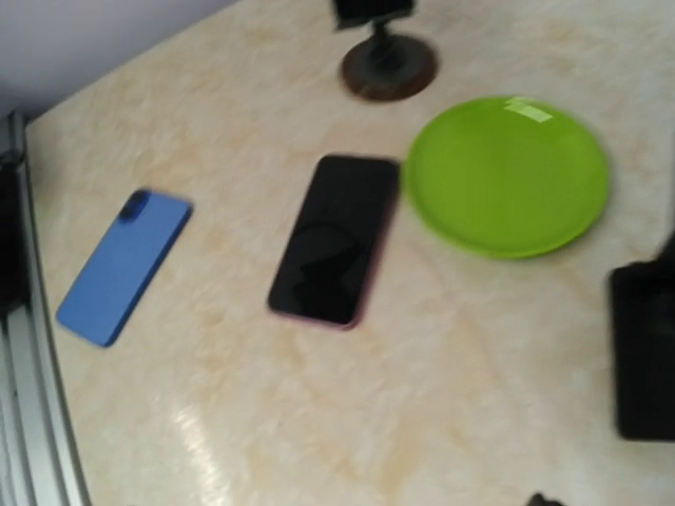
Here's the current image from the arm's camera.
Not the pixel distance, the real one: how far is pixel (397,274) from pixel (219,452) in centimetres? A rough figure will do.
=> 17
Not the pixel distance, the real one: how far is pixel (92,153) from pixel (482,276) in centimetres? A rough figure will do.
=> 42
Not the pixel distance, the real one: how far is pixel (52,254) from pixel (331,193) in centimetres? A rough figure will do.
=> 28
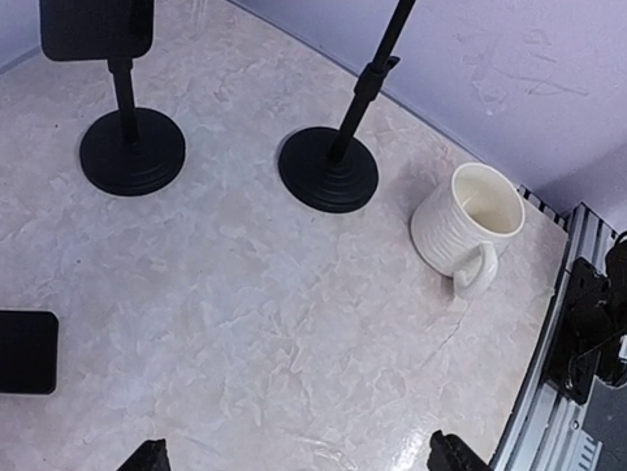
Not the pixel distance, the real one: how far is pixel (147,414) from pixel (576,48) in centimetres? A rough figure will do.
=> 63
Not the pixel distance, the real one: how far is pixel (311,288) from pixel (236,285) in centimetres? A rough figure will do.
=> 7
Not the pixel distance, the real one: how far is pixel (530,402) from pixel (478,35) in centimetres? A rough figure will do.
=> 47
